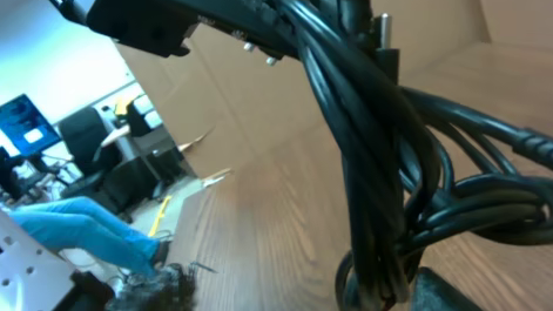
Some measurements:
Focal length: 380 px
Are the camera and the spot at (141, 207) separated by more than 640 centimetres? (yes/no) No.
Work out how far the spot at (188, 264) is from the spot at (141, 207). Report lengths in centimeters. 306 centimetres.
Can you measure the spot at (227, 235) to the spot at (331, 237)? Report lengths in centimeters. 22 centimetres.
Is the camera closer to the spot at (88, 96) than to the spot at (188, 264)? (yes/no) No.
Which has the larger depth value, the spot at (21, 20) or the spot at (227, 235)? The spot at (21, 20).
Say the depth of the spot at (331, 237). Report lengths in centimeters. 52 centimetres.
From the camera, how far is the spot at (378, 170)? Report lengths in centimeters. 9 centimetres.
Distance of the spot at (21, 20) relative to the spot at (88, 96)? Report lengths in centimeters. 75 centimetres.
